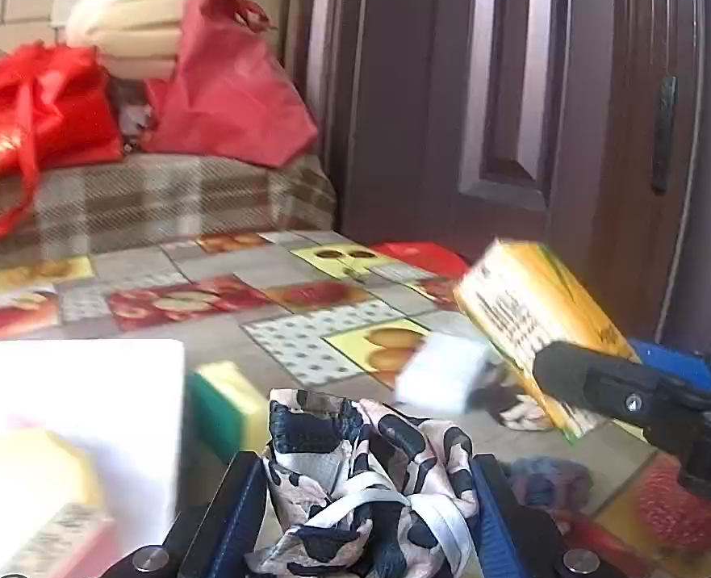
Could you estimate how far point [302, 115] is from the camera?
~32.2 in.
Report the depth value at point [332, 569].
~3.3 in.
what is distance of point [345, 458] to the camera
~4.4 in.
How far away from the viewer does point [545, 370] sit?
~5.9 in.
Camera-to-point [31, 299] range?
~18.7 in.
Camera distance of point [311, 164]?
~34.1 in.
